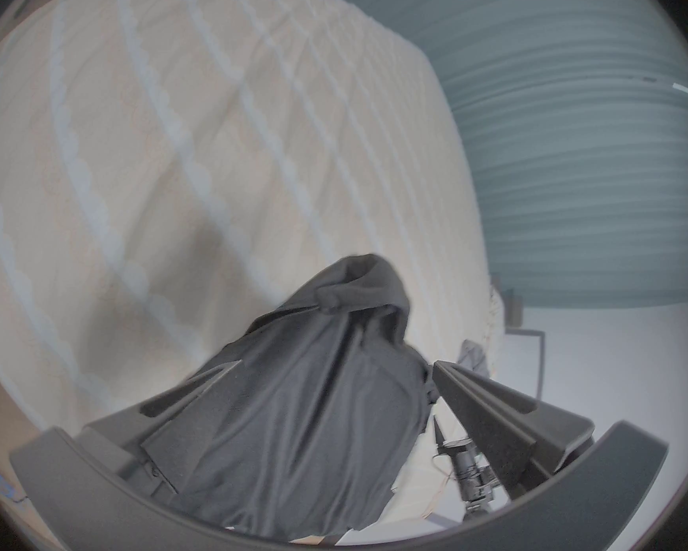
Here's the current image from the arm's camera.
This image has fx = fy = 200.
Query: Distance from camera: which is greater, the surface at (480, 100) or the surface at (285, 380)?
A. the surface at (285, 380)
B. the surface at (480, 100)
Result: B.
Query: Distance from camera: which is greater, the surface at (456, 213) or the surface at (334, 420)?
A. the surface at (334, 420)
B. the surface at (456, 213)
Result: B.
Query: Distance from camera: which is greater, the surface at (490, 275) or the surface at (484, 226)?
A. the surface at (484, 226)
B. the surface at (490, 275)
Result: B.
